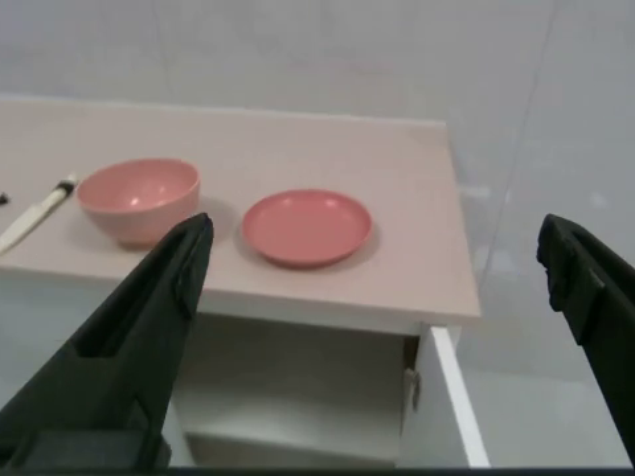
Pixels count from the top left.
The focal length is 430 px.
Operator: To get the pink plate @ (304, 225) over to the pink bowl @ (136, 196), would it have to go right or left in the image?
Robot: left
Operator: if the fingers only open to 6 cm, is the pink bowl @ (136, 196) narrow enough for them? (Y/N)
Robot: N
